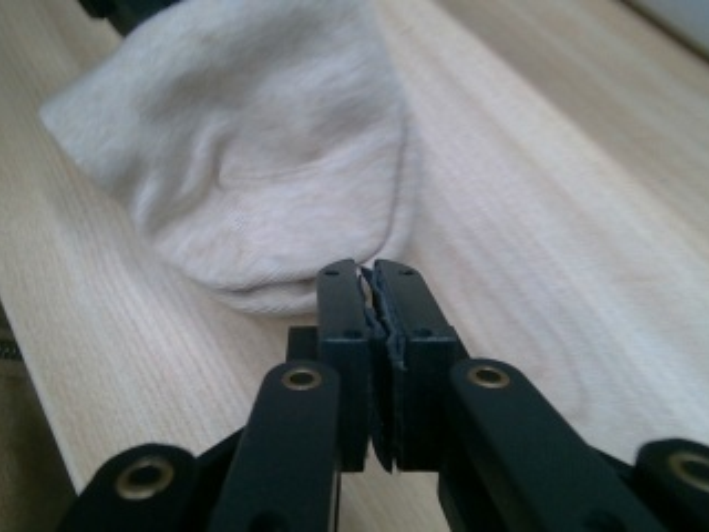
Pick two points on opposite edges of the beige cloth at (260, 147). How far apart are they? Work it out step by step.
True size ≈ 6.9 cm
Endpoints: (150, 239), (382, 47)
Size in the image = √((382 − 150)² + (239 − 47)²) = 301 px
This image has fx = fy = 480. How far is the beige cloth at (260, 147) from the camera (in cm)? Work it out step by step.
Distance = focal length × true size / size in the image = 480 × 6.9 / 301 = 11.0 cm
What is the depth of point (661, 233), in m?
0.133
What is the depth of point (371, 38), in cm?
10.8
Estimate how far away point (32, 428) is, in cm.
16.5
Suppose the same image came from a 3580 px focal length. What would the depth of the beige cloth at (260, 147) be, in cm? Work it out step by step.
Distance = focal length × true size / size in the image = 3580 × 6.9 / 301 = 82.1 cm
